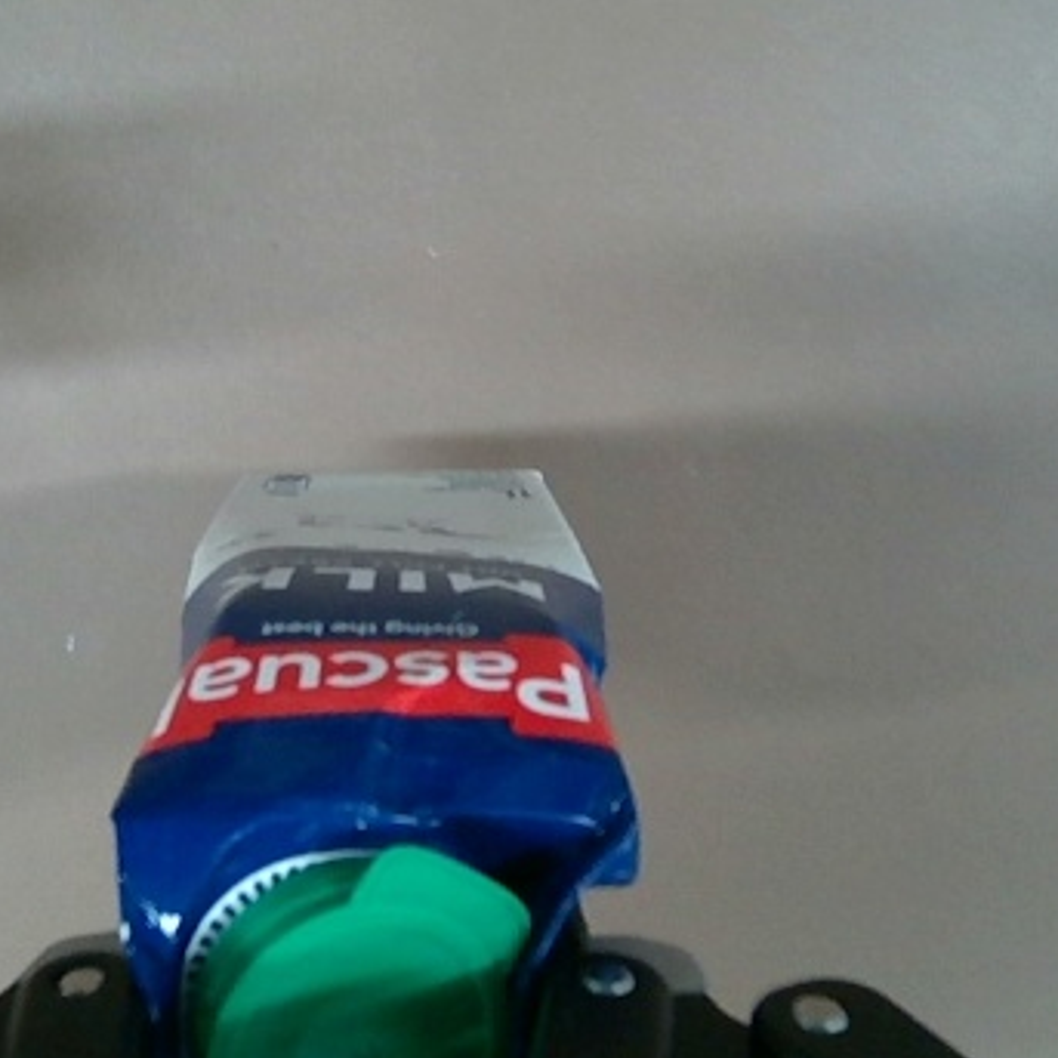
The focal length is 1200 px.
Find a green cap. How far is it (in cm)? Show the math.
Position in the image: (350, 1013)
Edges: (192, 1025), (507, 1025)
Span in the image = 507 - 192 = 315 px
Actual span ≈ 3.1 cm
Distance = focal length · actual span / span in the image = 1200 · 3.1 / 315 = 11.8 cm
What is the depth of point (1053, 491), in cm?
39.9
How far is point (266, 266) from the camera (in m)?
0.38
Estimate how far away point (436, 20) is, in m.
0.37
